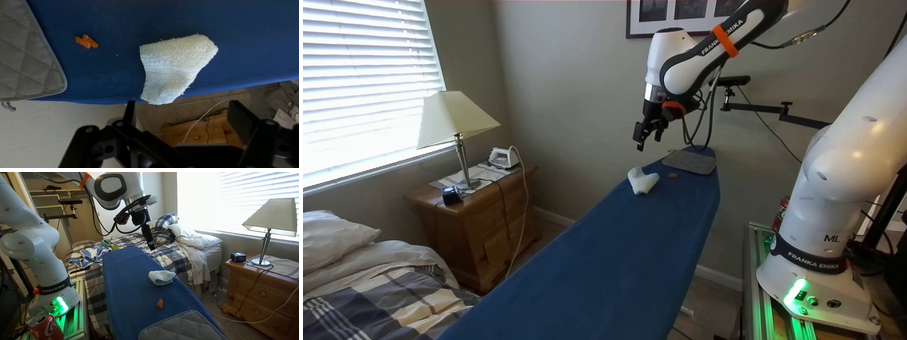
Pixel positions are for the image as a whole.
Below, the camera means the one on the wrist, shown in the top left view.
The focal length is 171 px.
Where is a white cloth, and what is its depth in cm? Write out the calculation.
Location: (170, 68)
Edges: (173, 38), (182, 94)
Apparent size = sqrt((182 - 173)^2 + (94 - 38)^2) = 57 px
Physical size ≈ 10.0 cm
Depth = focal length * physical size / apparent size = 171 * 10.0 / 57 = 30.0 cm
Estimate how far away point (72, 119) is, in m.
0.840
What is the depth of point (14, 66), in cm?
35.1
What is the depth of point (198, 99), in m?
1.325
